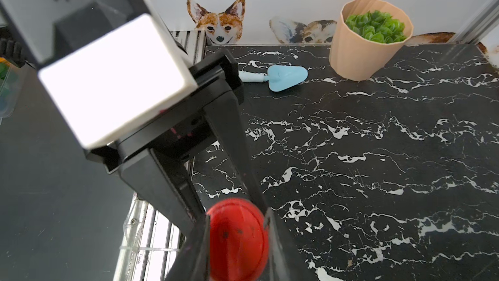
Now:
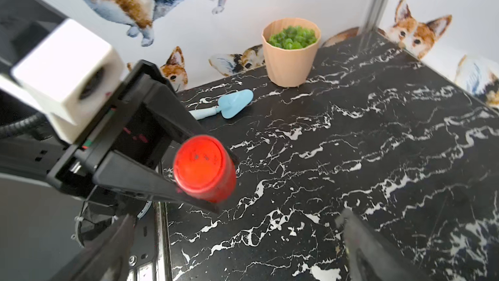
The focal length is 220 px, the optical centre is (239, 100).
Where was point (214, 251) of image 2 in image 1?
hidden
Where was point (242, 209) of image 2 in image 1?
[265, 186]
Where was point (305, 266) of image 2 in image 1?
[312, 264]
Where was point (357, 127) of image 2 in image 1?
[412, 150]
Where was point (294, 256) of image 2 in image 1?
[304, 251]
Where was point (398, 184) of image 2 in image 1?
[439, 227]
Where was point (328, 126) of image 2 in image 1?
[379, 137]
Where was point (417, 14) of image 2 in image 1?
out of view
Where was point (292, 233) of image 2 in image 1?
[308, 229]
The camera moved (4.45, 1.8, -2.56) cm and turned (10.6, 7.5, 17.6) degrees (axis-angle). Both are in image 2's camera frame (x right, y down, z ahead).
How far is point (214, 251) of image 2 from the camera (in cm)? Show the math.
Match in image 1: hidden, so can't triangulate
Depth ≈ 35.3 cm
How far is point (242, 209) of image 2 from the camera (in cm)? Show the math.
Match in image 1: (265, 186)
Lens distortion: small, but non-square pixels can throw off triangulation
Depth ≈ 39.0 cm
